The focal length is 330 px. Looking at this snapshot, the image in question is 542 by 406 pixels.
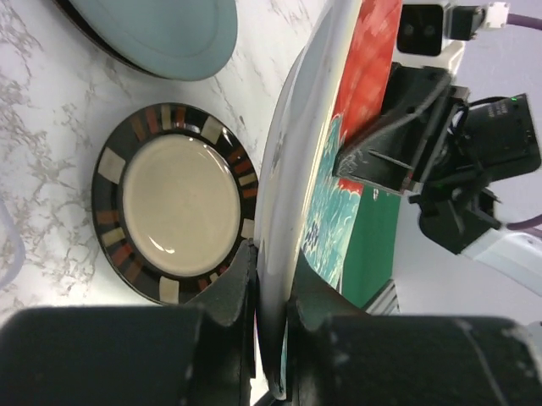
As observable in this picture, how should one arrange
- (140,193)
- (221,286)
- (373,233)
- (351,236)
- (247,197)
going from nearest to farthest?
(221,286) → (140,193) → (247,197) → (351,236) → (373,233)

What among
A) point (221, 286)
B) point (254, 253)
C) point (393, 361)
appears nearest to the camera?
point (393, 361)

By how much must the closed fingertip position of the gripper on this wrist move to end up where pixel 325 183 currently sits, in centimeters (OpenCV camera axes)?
(3.2, -3.1, 5.6)

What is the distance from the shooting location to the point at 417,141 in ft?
0.839

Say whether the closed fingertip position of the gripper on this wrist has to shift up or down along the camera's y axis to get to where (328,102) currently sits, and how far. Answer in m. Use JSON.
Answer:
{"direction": "up", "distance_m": 0.043}

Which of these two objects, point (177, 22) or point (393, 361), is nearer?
point (393, 361)

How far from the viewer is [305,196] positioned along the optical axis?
0.087 meters

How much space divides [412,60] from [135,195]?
0.286 metres

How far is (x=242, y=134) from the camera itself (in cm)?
47.8

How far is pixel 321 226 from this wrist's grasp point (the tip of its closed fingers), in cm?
7.3

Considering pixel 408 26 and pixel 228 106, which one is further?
pixel 228 106

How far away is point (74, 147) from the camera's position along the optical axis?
0.979 feet

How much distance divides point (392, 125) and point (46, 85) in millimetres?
292

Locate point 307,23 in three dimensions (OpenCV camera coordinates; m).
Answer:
(0.065, -0.367, 0.668)

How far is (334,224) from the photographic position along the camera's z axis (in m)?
0.243

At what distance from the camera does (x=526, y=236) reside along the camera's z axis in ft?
1.130

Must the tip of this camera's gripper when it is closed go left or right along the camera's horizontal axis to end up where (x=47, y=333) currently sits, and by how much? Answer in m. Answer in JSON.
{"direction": "left", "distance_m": 0.021}

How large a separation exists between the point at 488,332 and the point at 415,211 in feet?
2.804

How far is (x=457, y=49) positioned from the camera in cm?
26.6

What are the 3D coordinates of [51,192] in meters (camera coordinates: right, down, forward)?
(-0.192, -0.010, 0.280)

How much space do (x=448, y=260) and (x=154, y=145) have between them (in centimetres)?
73.4

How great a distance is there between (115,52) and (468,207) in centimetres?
37.5

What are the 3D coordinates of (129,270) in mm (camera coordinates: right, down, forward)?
(-134, 61, 302)

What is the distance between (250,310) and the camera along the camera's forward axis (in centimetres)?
7.2

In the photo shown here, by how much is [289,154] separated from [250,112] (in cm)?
43.1

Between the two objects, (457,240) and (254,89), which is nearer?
(457,240)

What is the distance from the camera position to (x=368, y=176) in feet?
0.818
